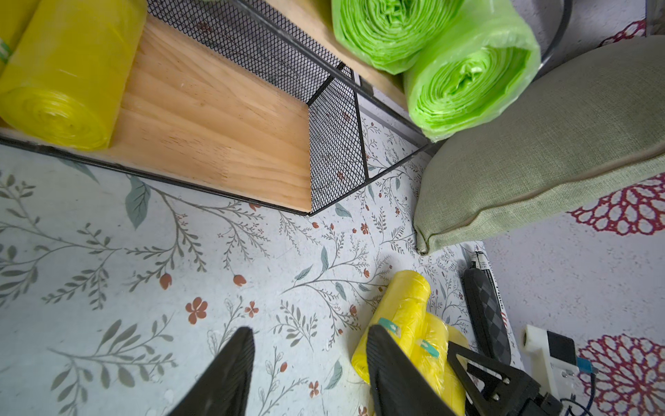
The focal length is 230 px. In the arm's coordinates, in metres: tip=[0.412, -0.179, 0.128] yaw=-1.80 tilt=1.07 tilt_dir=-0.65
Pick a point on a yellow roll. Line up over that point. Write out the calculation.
Yellow roll: at (61, 79)
Where the gripper would land: (223, 334)
Error right in the image ~ -0.125 m
Error up in the image ~ 0.117 m
Image right, in the arm's axes = (cos(yaw), sin(yaw)) = (cos(-1.80), sin(-1.80)) = (-0.227, -0.974)
Image up, in the arm's axes = (-sin(yaw), cos(yaw)) = (0.974, -0.227)
Move = error right * image right + error up * image up = -0.125 * (-0.227, -0.974) + 0.117 * (0.974, -0.227) = (0.142, 0.095) m
Goal = tip + move = (0.412, -0.179) + (0.142, 0.095) = (0.554, -0.084) m
Length of the move = sqrt(0.142**2 + 0.095**2) = 0.171 m
Already lined up (within 0.02 m)? 0.171 >= 0.02, so no
